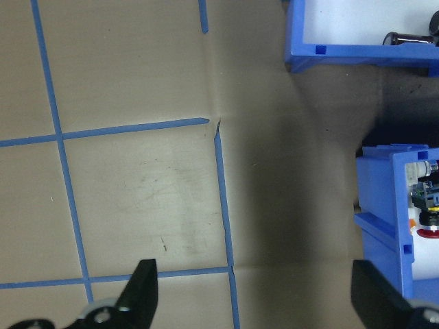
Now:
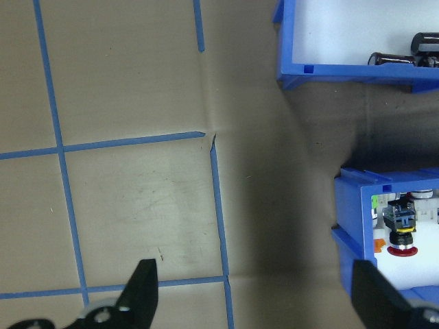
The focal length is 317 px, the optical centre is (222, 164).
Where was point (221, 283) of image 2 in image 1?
[226, 274]
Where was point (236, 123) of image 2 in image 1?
[241, 109]
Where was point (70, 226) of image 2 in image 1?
[71, 216]
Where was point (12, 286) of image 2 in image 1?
[14, 275]
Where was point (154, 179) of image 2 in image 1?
[156, 167]
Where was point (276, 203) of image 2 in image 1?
[283, 193]
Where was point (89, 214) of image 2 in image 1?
[90, 204]
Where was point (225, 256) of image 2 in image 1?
[230, 246]
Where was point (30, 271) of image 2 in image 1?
[31, 260]
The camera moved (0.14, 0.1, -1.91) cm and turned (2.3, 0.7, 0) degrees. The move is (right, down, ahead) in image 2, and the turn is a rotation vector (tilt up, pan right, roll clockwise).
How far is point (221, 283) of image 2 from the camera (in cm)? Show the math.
Same point in image 1: (226, 274)
Lens distortion: small
Corrected for the turn = (226, 274) rotated by (-2.3, -0.7, 0) degrees = (222, 288)
Parallax in y = 288 - 283 = 5 px, too small to triangulate
Estimated depth ≈ 51.7 cm
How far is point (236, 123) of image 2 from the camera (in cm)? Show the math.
Same point in image 1: (241, 109)
Lens distortion: small
Corrected for the turn = (241, 109) rotated by (-2.3, -0.7, 0) degrees = (237, 122)
Parallax in x = 237 - 236 = 1 px, too small to triangulate
Estimated depth ≈ 48.4 cm
